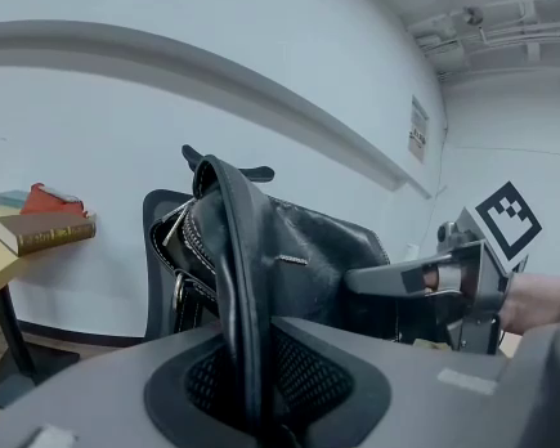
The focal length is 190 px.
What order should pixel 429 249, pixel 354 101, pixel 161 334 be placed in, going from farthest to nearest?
pixel 429 249 → pixel 354 101 → pixel 161 334

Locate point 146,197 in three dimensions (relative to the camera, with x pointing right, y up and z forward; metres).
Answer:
(-0.407, 0.084, 0.510)

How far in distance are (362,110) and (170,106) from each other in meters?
1.034

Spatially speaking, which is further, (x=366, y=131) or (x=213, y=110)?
(x=366, y=131)

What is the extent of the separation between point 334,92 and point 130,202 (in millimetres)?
1111

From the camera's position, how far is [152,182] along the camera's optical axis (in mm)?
688

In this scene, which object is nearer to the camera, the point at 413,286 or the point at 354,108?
the point at 413,286

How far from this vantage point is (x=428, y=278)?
140 millimetres

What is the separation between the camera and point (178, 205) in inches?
23.55

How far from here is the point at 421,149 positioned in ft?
5.042

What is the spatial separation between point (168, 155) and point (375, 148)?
1.190 m

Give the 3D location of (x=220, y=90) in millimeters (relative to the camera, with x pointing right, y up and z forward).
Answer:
(-254, 608, 754)

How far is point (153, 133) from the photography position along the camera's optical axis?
0.651 metres

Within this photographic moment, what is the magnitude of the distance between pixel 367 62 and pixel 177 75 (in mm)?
1159

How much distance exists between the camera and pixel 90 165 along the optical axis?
0.539m

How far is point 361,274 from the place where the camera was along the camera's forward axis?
17.5 cm

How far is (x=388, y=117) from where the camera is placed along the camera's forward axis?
119.1 cm

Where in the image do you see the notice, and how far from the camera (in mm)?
(419, 126), 1469 mm
